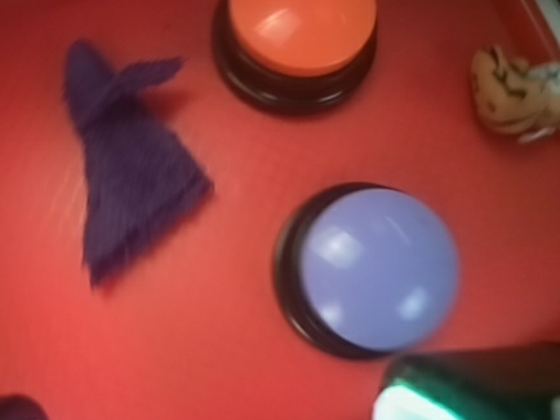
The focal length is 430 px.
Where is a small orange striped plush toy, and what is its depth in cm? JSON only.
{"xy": [521, 92], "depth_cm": 20.2}
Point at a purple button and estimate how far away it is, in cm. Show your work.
Position in the image: (378, 269)
Opposite edges: (275, 272), (458, 272)
Size in the image = 458 − 275 = 183 px
Real size ≈ 8.4 cm
Depth = focal length × real size / size in the image = 430 × 8.4 / 183 = 19.7 cm
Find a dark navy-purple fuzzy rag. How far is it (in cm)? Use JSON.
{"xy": [130, 171], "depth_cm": 20.8}
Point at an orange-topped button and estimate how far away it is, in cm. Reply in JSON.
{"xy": [300, 18], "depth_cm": 19.0}
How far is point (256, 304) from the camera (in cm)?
21.2
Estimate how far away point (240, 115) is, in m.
0.22
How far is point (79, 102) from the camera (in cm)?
21.3
